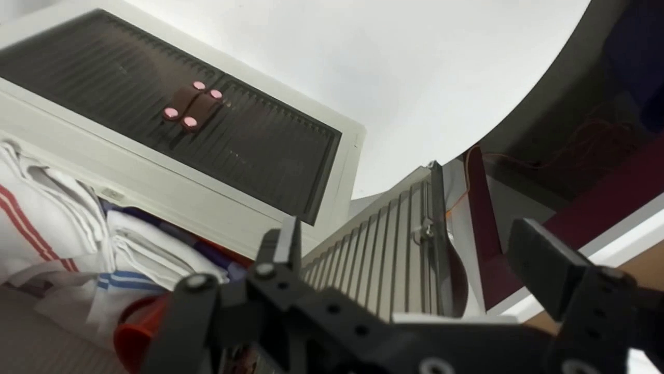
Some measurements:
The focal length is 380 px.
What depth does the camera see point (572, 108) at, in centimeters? 123 cm
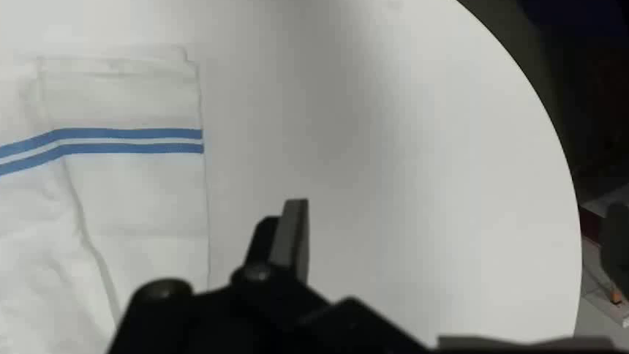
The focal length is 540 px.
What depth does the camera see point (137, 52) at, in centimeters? 50 cm
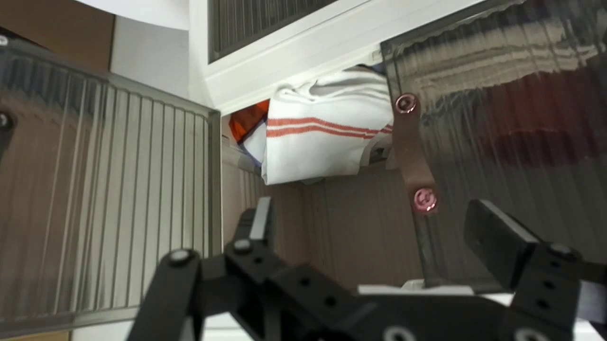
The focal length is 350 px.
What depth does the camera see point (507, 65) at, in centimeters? 26 cm
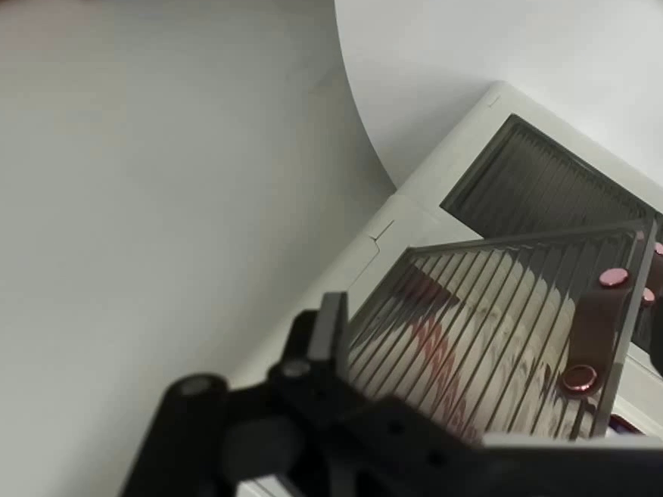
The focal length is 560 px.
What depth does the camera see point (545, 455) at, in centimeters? 9 cm
